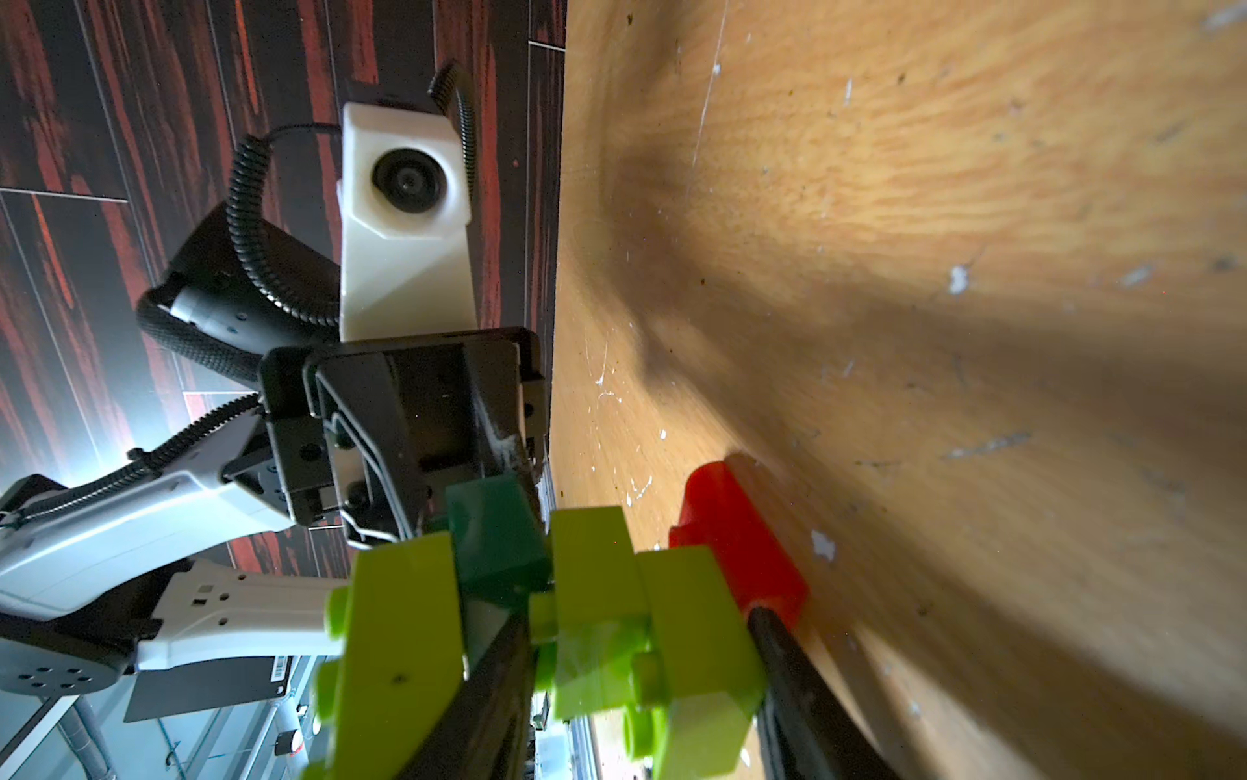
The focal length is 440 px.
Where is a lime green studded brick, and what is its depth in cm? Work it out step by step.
Pixel: (595, 610)
Endpoints: (532, 622), (645, 595)
Size in pixels = √((645 - 532)² + (622 - 595)²) = 116 px
Physical size ≈ 2.3 cm
Depth = focal length × physical size / size in pixels = 440 × 2.3 / 116 = 8.7 cm
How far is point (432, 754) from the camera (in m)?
0.062
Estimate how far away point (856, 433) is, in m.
0.084
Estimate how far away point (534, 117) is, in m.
0.612
